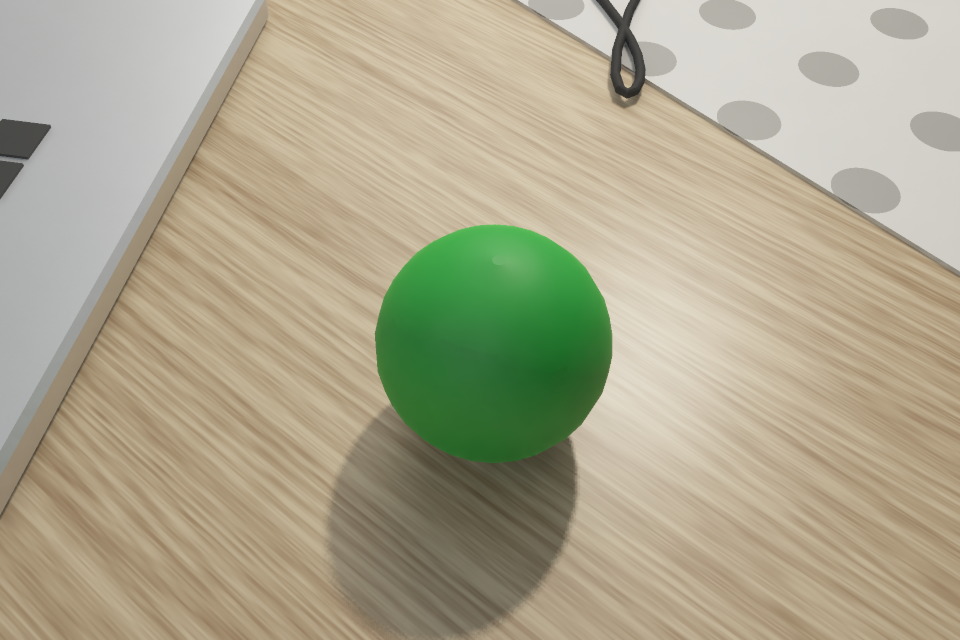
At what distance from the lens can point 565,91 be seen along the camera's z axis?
1.151 feet

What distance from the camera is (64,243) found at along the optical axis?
27.7 centimetres

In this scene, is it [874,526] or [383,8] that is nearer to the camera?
[874,526]

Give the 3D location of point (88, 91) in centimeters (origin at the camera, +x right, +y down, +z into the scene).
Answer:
(-12.9, -7.5, 32.3)

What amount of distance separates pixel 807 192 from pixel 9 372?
24.2 centimetres

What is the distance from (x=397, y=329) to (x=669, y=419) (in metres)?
0.082

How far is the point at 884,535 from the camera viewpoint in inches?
9.35

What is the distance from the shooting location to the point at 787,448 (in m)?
0.253

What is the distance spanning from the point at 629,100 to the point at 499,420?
0.175m

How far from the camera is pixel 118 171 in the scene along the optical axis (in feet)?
0.977

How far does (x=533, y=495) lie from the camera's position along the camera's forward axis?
0.242m

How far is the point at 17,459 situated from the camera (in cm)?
23.6

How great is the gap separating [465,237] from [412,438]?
0.058 meters

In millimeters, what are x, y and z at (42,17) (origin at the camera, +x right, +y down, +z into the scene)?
(-156, -108, 350)

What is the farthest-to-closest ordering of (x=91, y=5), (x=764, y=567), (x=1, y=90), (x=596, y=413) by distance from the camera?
(x=91, y=5)
(x=1, y=90)
(x=596, y=413)
(x=764, y=567)

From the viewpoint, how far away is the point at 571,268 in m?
0.222

